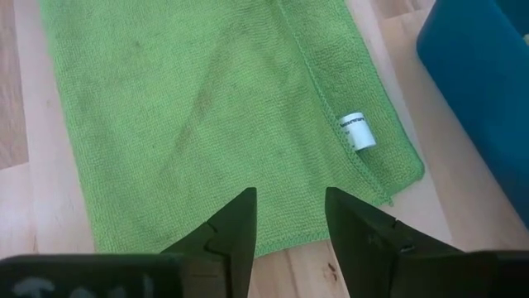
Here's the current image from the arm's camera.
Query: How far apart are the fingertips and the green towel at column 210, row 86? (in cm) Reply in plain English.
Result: The separation between the fingertips and the green towel at column 210, row 86 measures 11.1 cm.
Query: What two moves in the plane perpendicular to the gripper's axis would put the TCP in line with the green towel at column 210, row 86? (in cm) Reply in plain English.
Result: The sideways and vertical offset from the gripper's axis to the green towel at column 210, row 86 is 4.9 cm to the left and 3.2 cm up.
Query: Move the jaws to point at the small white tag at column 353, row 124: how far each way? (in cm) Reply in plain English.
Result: In the plane at right angles to the fingers, the tool must move to align with the small white tag at column 353, row 124 by 4.2 cm to the right and 1.3 cm up.
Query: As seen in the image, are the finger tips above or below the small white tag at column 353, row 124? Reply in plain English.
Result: In the image, the finger tips are below the small white tag at column 353, row 124.
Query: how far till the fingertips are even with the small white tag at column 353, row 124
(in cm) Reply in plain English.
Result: The gripper's remaining advance to be level with the small white tag at column 353, row 124 is 6.1 cm.
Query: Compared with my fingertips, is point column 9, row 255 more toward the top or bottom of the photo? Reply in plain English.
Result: Point column 9, row 255 is closer to the bottom edge than the fingertips.
